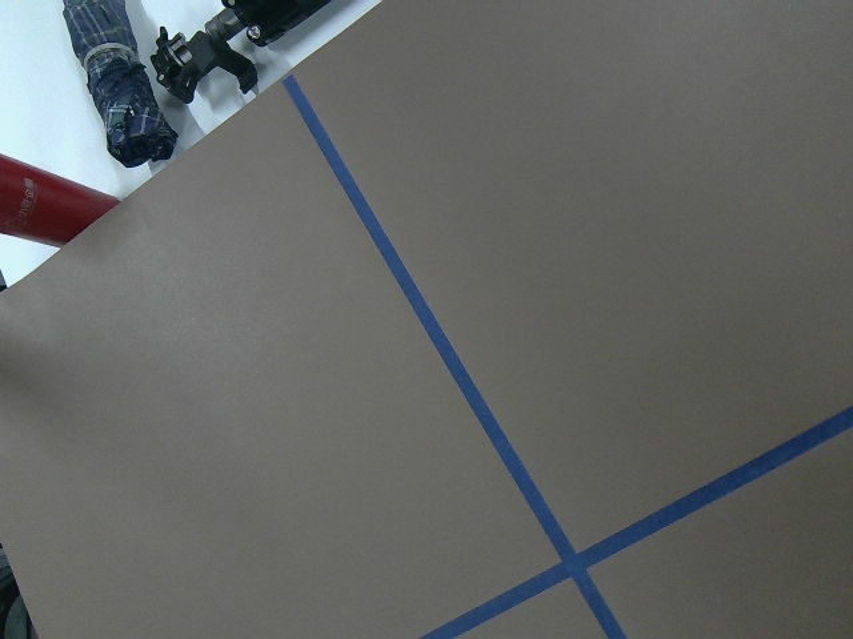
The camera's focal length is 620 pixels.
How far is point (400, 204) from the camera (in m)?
0.434
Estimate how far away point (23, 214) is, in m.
0.508
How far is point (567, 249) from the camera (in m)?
0.401
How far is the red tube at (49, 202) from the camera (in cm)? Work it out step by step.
Actual span ≈ 5.8 cm
Edge pixels: (36, 240), (59, 177)
Span in the image = √((59 - 36)² + (240 - 177)²) = 67 px
Depth = focal length · actual span / span in the image = 620 · 5.8 / 67 = 53.7 cm
